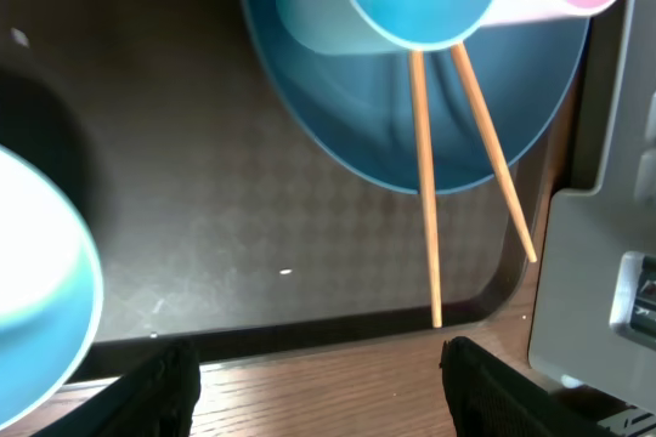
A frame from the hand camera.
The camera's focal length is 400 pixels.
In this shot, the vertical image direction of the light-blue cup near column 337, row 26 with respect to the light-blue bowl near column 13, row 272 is up.
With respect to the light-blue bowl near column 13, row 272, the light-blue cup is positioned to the right in the frame.
